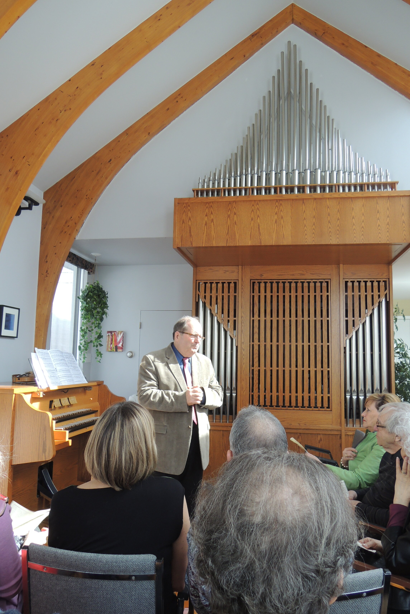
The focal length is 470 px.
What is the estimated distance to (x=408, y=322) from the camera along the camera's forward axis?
395 inches

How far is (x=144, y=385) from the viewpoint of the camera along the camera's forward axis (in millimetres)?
2950

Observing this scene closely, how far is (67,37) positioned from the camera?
3407 millimetres

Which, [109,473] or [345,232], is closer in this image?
[109,473]

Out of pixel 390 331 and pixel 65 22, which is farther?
pixel 390 331

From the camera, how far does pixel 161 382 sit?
301 cm

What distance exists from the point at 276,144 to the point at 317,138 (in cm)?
41

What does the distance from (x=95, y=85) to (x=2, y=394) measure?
8.23 ft

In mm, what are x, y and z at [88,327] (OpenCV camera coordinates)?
(-1488, 265, 5978)

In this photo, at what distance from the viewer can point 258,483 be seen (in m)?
0.83

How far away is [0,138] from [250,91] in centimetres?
272

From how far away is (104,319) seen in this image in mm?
6159

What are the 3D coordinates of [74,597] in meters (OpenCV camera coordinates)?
(-0.34, 0.76, 1.22)

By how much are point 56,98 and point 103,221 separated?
1600mm

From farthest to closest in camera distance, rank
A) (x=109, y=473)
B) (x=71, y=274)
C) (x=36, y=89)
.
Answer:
(x=71, y=274)
(x=36, y=89)
(x=109, y=473)

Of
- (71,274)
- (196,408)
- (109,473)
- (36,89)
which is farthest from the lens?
(71,274)

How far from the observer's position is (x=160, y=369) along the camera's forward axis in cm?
302

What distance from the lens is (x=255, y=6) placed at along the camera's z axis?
463cm

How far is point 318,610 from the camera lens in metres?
0.80

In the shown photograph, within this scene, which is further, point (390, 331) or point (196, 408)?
point (390, 331)

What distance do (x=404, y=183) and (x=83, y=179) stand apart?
3.34 meters

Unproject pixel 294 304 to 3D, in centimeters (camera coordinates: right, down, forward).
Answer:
(94, -3, 486)

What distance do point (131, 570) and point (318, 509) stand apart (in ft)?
2.04
